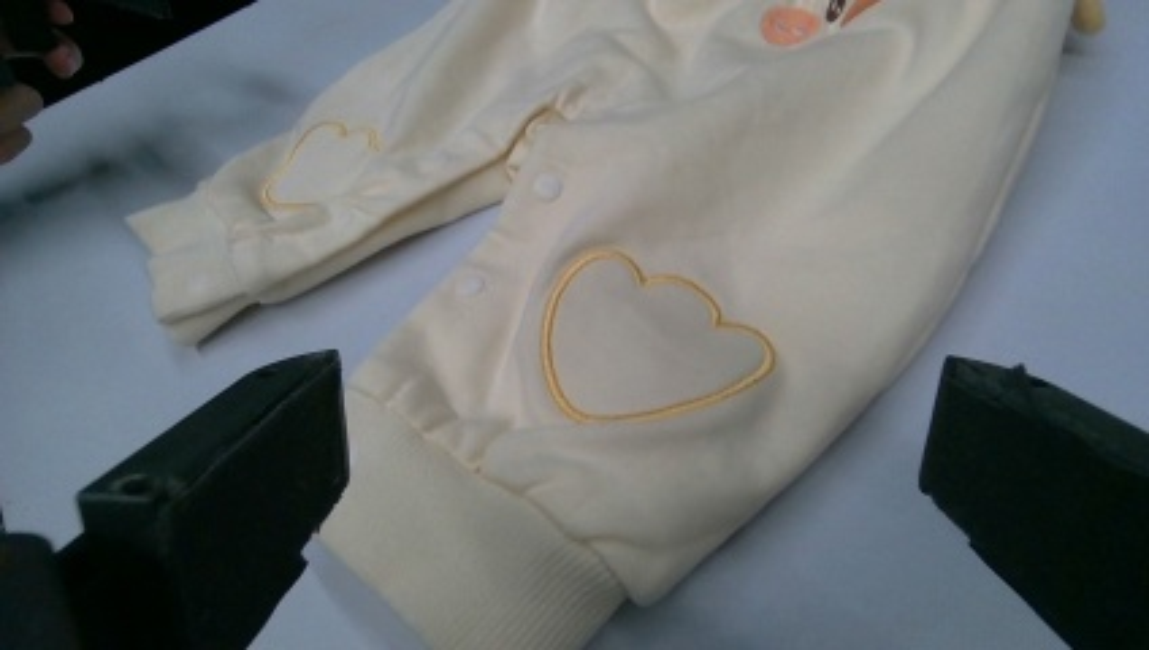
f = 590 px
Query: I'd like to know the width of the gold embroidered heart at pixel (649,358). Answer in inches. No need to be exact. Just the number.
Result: 2
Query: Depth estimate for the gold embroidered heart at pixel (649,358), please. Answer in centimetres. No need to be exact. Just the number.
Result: 15
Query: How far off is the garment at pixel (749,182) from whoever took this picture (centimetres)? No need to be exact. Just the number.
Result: 19
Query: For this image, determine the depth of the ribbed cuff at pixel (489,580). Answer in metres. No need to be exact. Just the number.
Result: 0.13
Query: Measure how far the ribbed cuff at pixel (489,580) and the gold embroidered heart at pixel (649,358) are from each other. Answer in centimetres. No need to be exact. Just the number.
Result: 6
